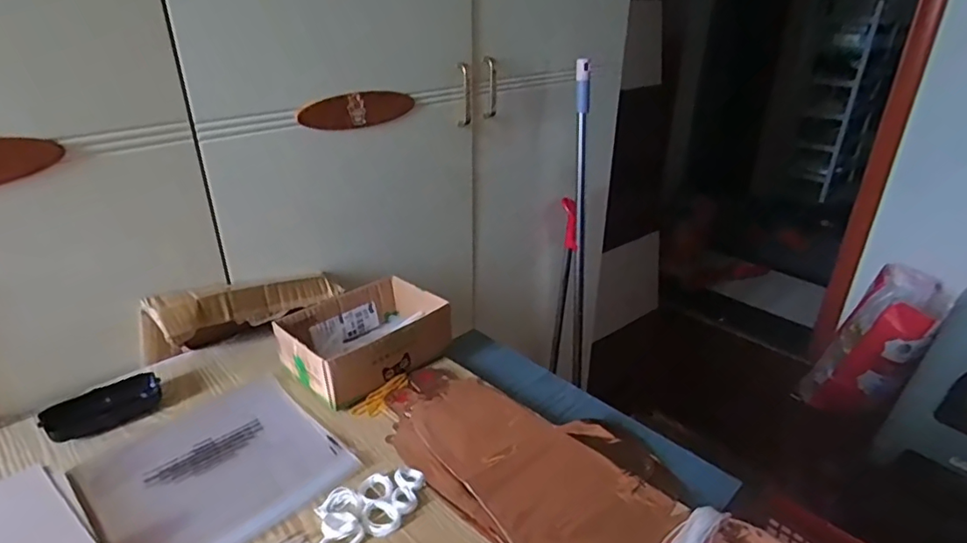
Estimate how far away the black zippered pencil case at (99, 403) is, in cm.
59.7
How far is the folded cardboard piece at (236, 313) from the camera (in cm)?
74.0
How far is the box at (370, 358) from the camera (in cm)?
68.6
